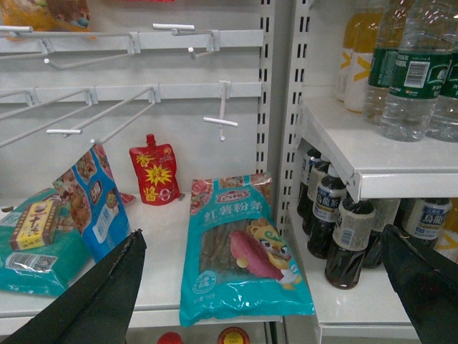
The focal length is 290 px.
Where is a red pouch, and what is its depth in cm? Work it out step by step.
Pixel: (154, 163)
Edge pixels: (146, 134), (164, 203)
Span in the image = sqrt((164 - 146)**2 + (203 - 134)**2) = 71 px
Physical span ~ 17.3 cm
Depth = focal length * physical span / span in the image = 290 * 17.3 / 71 = 70.7 cm
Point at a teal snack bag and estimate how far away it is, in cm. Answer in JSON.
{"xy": [44, 270], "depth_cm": 45.2}
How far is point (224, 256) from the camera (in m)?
0.50
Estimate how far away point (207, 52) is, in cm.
56.6
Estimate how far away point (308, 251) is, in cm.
63.5
